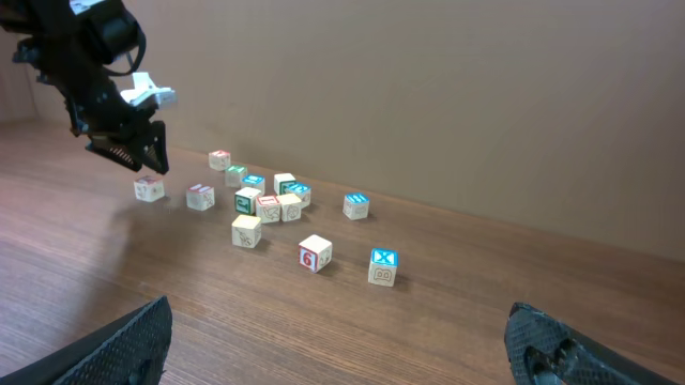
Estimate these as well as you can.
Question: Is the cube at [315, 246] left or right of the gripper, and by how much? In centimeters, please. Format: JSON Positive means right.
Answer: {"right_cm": -3.0}

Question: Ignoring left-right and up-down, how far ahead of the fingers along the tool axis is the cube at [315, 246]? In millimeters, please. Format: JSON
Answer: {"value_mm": 277}

